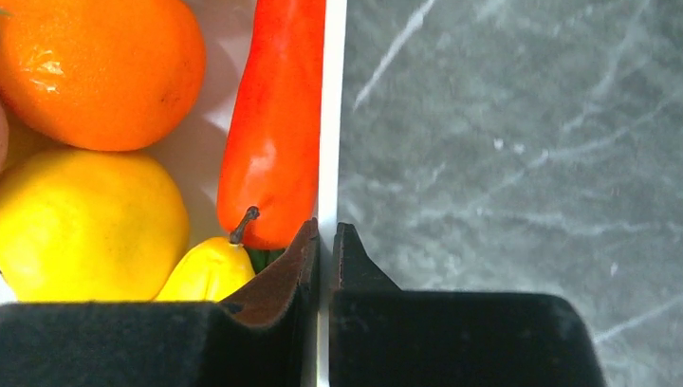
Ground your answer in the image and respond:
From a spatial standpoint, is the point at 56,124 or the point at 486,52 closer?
the point at 56,124

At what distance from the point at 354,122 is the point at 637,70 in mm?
138

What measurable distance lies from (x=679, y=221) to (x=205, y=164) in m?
0.241

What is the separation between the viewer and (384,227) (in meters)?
0.216

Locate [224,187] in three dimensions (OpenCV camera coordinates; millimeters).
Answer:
(-49, -3, 172)

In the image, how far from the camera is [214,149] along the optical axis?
0.198 m

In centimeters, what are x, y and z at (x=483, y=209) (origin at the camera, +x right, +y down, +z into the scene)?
(7.3, 0.8, 21.1)

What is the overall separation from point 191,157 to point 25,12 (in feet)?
0.275

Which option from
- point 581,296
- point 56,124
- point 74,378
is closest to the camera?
point 74,378

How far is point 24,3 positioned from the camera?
0.424 feet

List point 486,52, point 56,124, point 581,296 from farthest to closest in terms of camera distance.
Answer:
1. point 581,296
2. point 486,52
3. point 56,124

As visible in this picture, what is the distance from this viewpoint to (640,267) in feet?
0.703

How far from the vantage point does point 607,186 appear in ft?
0.672

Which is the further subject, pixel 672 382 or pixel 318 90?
pixel 672 382

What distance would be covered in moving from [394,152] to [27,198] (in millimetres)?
152

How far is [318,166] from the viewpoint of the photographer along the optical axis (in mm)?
172

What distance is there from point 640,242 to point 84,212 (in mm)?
257

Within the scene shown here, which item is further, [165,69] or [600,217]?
[600,217]

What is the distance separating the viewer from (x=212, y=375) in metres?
0.035

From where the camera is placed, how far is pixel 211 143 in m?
0.197

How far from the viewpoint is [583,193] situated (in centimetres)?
20.6

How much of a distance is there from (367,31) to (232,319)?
0.178 m

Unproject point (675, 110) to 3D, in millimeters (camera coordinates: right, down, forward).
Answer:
(163, -40, 194)
